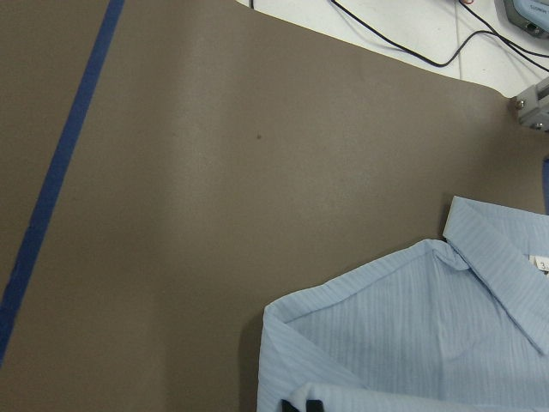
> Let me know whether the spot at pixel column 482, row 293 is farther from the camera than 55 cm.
No.
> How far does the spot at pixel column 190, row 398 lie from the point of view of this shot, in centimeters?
22.3 cm.
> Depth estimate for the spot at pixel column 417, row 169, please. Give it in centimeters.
33.0 cm.
